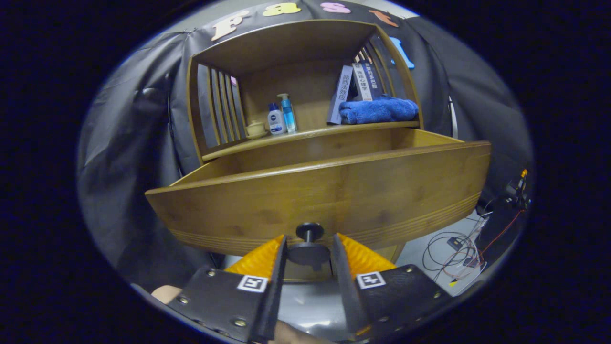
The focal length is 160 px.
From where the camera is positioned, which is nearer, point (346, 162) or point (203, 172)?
point (346, 162)

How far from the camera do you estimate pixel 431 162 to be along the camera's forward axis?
117 mm

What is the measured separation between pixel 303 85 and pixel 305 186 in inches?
24.59

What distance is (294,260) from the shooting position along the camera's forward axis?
0.126 metres

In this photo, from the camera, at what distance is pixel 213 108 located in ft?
1.239

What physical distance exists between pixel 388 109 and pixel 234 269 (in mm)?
373

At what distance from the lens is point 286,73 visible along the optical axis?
1.736 feet

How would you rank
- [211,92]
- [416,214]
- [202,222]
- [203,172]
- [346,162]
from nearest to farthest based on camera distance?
[346,162], [416,214], [202,222], [203,172], [211,92]

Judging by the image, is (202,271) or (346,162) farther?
(346,162)

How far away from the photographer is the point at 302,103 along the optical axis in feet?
1.934

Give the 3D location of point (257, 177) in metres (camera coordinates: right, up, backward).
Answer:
(-0.045, 0.000, -0.131)

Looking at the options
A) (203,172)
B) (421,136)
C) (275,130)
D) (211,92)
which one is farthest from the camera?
(275,130)

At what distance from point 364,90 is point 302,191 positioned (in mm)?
472

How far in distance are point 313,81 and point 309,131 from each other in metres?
0.436

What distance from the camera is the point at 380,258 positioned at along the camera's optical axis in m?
0.091

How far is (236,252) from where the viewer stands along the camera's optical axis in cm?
18.5

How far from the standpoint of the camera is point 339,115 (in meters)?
0.451

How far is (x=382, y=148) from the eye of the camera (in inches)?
16.34

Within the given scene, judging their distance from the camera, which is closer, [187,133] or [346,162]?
[346,162]

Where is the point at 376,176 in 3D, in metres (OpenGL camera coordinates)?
(0.058, 0.002, -0.126)

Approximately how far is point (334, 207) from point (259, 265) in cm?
8.7

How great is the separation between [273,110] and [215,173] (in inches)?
13.74

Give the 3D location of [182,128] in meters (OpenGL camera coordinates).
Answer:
(-0.625, 0.279, -0.537)
